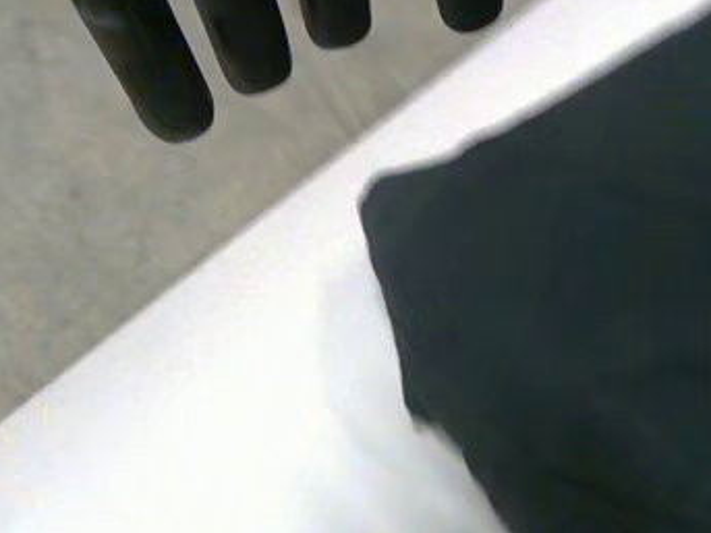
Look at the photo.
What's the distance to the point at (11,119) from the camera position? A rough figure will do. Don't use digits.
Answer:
Sixty centimetres
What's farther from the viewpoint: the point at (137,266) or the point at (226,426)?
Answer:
The point at (137,266)
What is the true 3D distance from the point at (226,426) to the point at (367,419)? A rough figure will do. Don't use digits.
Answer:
Ten centimetres
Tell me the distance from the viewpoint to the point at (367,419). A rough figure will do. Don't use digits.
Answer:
Thirty-six centimetres
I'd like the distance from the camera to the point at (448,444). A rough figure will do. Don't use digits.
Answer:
Thirty-two centimetres
